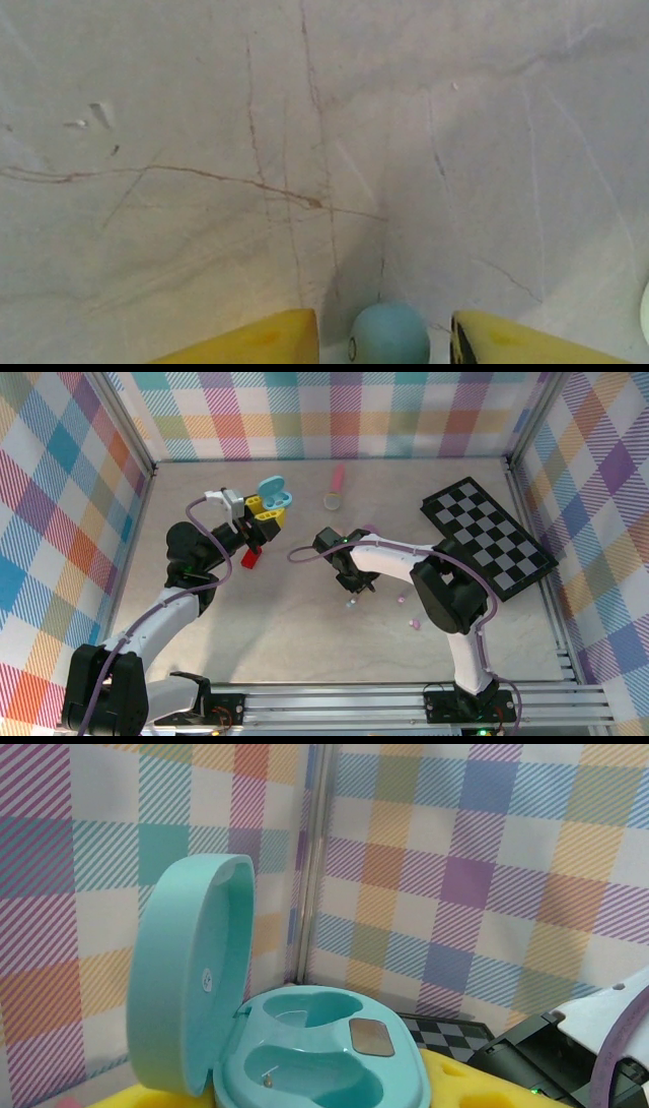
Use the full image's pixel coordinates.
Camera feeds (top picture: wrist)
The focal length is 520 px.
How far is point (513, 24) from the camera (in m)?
0.090
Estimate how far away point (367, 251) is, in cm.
9.4
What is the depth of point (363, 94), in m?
0.083
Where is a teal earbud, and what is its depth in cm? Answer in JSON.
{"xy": [388, 360], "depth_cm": 8.9}
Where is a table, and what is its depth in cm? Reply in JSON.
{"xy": [356, 21], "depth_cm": 7.9}
